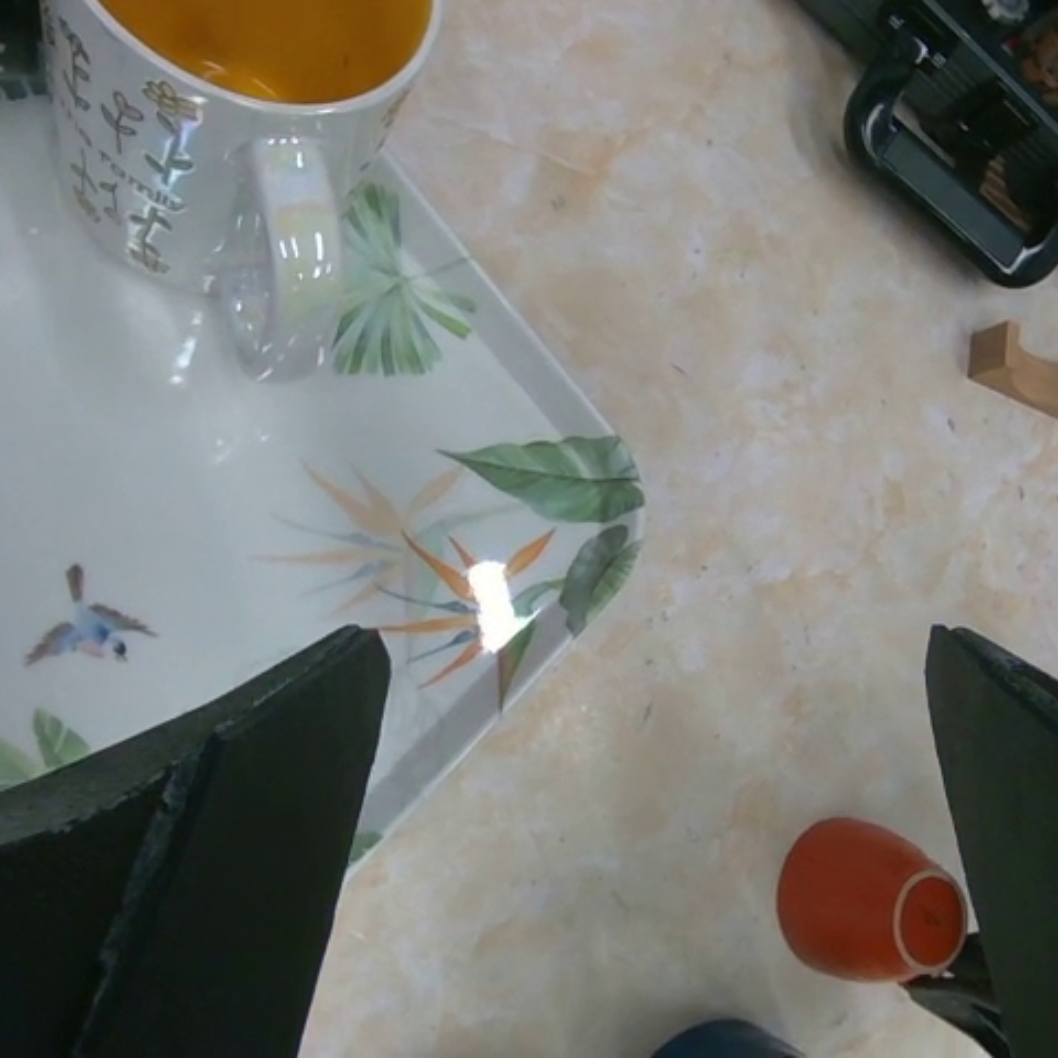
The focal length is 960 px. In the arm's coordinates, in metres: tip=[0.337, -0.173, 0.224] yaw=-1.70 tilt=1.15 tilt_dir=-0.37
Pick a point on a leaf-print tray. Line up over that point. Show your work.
Leaf-print tray: at (42, 527)
Going straight down, the gripper lands at: (378, 700)
Error right in the image: about -0.104 m
Error up in the image: about 0.048 m
Image right, in the arm's axes = (cos(yaw), sin(yaw)) = (cos(-1.70), sin(-1.70)) = (-0.129, -0.992)
Image up, in the arm's axes = (-sin(yaw), cos(yaw)) = (0.992, -0.129)
Move = error right * image right + error up * image up = -0.104 * (-0.129, -0.992) + 0.048 * (0.992, -0.129) = (0.061, 0.097) m
Goal = tip + move = (0.337, -0.173) + (0.061, 0.097) = (0.398, -0.076) m
Distance to move = sqrt(0.061^2 + 0.097^2) = 0.115 m
Lined up already (within 0.02 m)? 0.115 >= 0.02, so no
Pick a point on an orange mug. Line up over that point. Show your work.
Orange mug: at (873, 904)
Going straight down, the gripper lands at: (378, 700)
Error right in the image: about 0.183 m
Error up in the image: about -0.074 m
Image right, in the arm's axes = (cos(yaw), sin(yaw)) = (cos(-1.70), sin(-1.70)) = (-0.129, -0.992)
Image up, in the arm's axes = (-sin(yaw), cos(yaw)) = (0.992, -0.129)
Move = error right * image right + error up * image up = 0.183 * (-0.129, -0.992) + (-0.074) * (0.992, -0.129) = (-0.097, -0.172) m
Goal = tip + move = (0.337, -0.173) + (-0.097, -0.172) = (0.240, -0.345) m
Distance to move = sqrt((-0.097)^2 + (-0.172)^2) = 0.197 m
Lined up already (within 0.02 m)? 0.197 >= 0.02, so no
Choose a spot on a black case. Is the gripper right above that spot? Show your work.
Black case: at (990, 155)
Going straight down, the gripper lands at: (378, 700)
Error right in the image: about 0.274 m
Error up in the image: about 0.272 m
Image right, in the arm's axes = (cos(yaw), sin(yaw)) = (cos(-1.70), sin(-1.70)) = (-0.129, -0.992)
Image up, in the arm's axes = (-sin(yaw), cos(yaw)) = (0.992, -0.129)
Move = error right * image right + error up * image up = 0.274 * (-0.129, -0.992) + 0.272 * (0.992, -0.129) = (0.234, -0.307) m
Goal = tip + move = (0.337, -0.173) + (0.234, -0.307) = (0.571, -0.480) m
Distance to move = sqrt(0.234^2 + (-0.307)^2) = 0.386 m
Lined up (within 0.02 m)? 0.386 >= 0.02, so no
